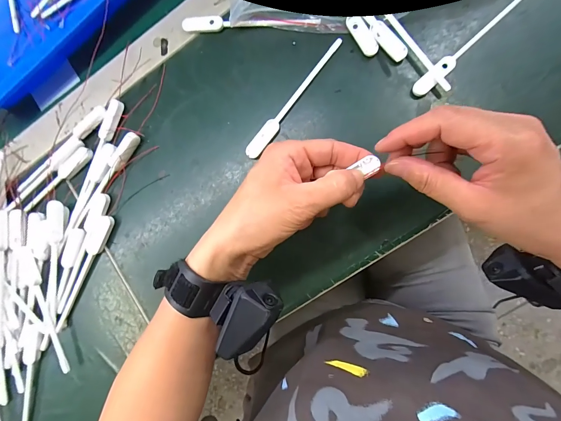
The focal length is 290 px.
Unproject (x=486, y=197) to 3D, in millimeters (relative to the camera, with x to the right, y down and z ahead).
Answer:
(128, -8, 181)

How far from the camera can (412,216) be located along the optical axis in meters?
0.28

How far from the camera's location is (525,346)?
2.940 feet

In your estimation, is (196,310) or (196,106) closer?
(196,310)

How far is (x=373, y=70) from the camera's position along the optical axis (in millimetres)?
288

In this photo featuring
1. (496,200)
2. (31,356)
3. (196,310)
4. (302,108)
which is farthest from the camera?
(31,356)

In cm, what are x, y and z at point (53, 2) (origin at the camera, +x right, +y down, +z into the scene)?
(-25.9, -23.7, 33.3)

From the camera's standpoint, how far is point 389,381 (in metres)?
0.24

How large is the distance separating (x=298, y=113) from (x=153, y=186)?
176 millimetres

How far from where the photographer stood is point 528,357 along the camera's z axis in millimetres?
897

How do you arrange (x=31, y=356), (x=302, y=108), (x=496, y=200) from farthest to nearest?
(x=31, y=356) > (x=302, y=108) > (x=496, y=200)

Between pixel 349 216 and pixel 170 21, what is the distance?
0.29 m

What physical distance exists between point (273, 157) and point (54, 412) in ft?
1.29

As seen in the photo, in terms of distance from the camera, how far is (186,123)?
31.7 cm

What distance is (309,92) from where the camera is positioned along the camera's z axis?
29.6 centimetres

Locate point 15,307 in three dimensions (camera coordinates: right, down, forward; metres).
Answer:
(-0.298, 0.109, 0.328)

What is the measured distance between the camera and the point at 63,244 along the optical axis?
1.056ft

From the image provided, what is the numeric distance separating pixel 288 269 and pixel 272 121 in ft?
0.50

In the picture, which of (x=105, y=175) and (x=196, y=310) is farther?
(x=105, y=175)

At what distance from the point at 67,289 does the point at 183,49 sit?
0.30 metres

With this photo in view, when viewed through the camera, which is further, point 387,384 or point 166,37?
point 166,37

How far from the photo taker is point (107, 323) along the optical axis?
33.3 cm

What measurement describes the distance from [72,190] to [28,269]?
0.328 ft
